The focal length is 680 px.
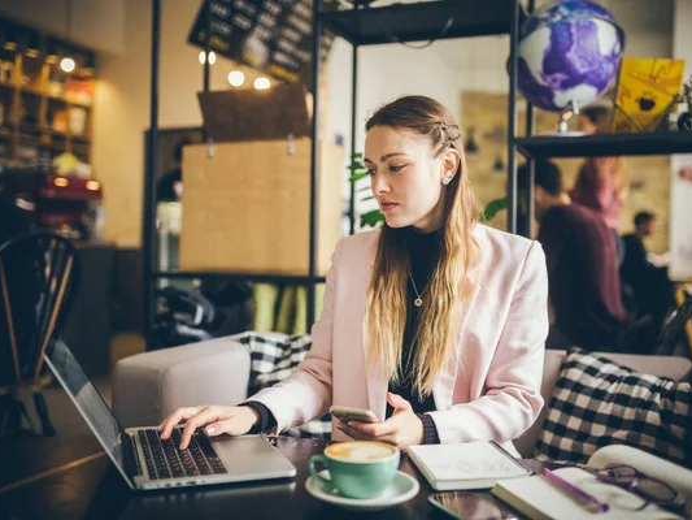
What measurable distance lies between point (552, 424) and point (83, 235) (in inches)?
192

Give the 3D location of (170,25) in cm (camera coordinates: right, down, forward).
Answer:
(-162, -217, 634)

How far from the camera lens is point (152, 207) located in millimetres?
2501

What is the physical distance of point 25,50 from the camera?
6480 mm

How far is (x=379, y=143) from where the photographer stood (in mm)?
1371

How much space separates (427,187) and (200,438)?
66 cm

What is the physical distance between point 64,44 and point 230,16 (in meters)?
3.27

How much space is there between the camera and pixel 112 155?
279 inches

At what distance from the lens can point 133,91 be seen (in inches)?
272

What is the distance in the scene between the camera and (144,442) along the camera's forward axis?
1.03 metres

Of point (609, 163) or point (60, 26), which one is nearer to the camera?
point (609, 163)

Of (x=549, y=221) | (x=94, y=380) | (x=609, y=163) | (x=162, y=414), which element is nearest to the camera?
(x=162, y=414)

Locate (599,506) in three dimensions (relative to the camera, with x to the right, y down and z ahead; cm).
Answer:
(27, 26, 72)

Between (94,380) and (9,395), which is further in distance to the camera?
(94,380)

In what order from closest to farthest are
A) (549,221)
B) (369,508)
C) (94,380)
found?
(369,508), (549,221), (94,380)

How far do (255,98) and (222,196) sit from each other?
0.36m

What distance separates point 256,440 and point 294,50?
4325mm

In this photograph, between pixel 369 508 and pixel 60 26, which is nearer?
pixel 369 508

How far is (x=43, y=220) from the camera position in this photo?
5.33 metres

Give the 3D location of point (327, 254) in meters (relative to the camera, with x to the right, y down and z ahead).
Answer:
(-0.06, -0.02, 2.35)

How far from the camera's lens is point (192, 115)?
21.1ft

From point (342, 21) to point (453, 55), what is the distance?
5.84 meters

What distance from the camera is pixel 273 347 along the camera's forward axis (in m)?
2.01
